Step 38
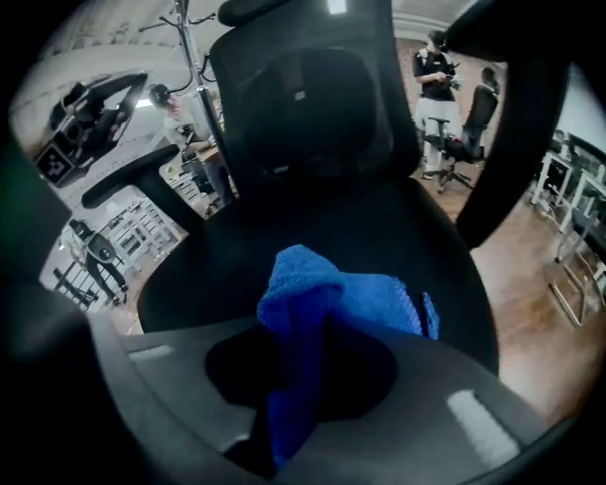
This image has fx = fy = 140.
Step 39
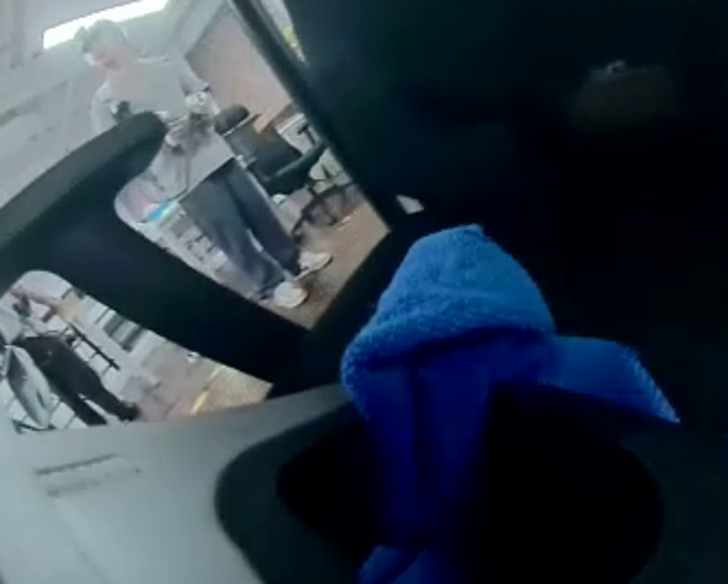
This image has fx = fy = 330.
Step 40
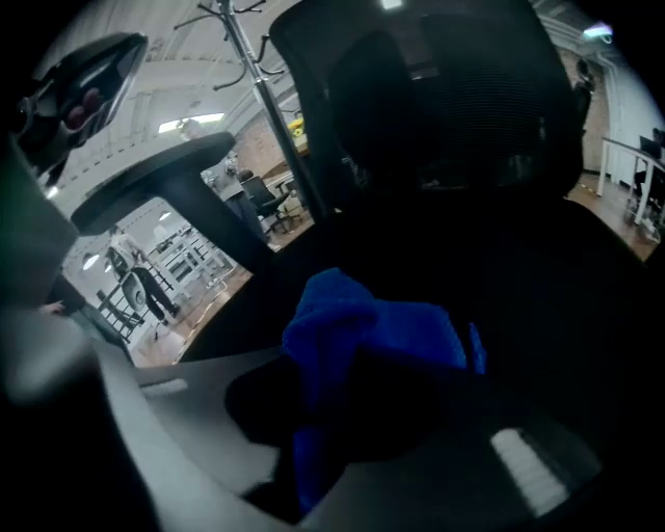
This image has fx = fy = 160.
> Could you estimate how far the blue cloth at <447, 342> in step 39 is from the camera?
Approx. 8.7 centimetres.
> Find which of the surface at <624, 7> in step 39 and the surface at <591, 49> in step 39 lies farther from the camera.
The surface at <591, 49> in step 39.
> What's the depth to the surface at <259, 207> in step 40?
Approx. 213.1 centimetres.
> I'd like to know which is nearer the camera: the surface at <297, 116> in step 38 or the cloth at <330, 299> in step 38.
The cloth at <330, 299> in step 38.
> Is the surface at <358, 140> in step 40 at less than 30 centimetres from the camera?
Yep.
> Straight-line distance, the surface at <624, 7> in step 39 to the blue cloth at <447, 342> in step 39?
Approx. 20.1 centimetres.
